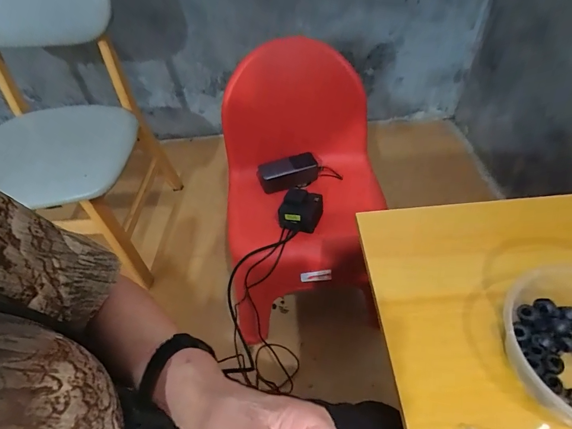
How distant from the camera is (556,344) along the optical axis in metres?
0.316

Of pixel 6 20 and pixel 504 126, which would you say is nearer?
pixel 6 20

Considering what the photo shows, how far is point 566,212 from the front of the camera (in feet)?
1.390

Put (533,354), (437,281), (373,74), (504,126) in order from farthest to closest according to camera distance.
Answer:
(373,74), (504,126), (437,281), (533,354)

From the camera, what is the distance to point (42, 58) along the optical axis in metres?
1.154

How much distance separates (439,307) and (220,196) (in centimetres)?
96.1

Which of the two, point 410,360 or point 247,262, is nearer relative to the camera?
point 410,360

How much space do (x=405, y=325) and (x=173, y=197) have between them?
1.028 metres

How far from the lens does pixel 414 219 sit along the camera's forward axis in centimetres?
44.2

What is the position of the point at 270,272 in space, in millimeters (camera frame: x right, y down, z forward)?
(-31, 113, 678)

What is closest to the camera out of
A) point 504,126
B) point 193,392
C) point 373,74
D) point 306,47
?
point 193,392

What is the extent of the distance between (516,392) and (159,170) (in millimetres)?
1166

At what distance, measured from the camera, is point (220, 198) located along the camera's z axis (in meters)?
1.219

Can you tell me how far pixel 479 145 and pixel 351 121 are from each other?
2.490 ft

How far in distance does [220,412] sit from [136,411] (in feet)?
0.255

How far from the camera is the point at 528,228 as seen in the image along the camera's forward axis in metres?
0.417

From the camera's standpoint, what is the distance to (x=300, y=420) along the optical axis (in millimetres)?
197

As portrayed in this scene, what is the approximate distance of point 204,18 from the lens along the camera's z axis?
3.588 feet

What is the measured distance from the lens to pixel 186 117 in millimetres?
1427

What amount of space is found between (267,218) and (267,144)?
21.0 cm

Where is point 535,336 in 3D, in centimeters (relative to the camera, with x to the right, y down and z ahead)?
(23.0, 11.2, 31.7)

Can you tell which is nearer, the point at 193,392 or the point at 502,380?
the point at 193,392

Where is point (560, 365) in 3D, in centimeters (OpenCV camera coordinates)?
(24.5, 13.5, 30.8)
